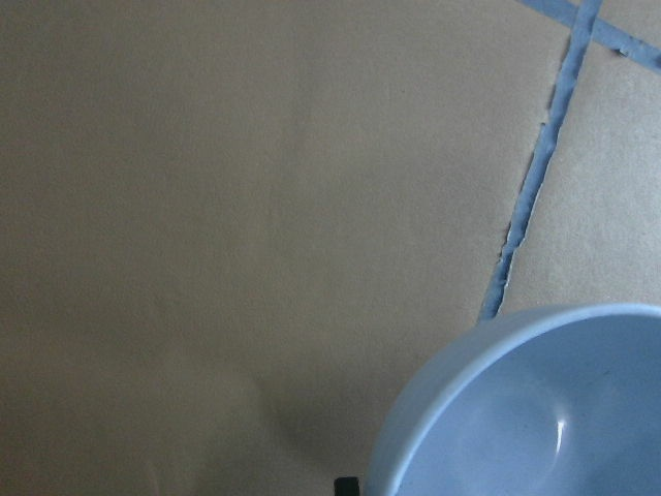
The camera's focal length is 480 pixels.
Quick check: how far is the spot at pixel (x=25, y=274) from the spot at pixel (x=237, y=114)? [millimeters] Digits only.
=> 92
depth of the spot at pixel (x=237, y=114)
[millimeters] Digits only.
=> 177
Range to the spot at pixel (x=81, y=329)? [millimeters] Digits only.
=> 170
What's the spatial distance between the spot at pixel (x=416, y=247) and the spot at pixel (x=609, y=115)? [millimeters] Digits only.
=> 110
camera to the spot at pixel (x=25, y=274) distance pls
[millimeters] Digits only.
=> 165
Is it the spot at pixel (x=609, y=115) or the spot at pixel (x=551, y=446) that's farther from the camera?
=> spot at pixel (x=609, y=115)
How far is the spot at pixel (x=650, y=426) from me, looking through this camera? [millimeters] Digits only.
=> 175
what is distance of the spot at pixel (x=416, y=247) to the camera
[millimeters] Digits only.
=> 199
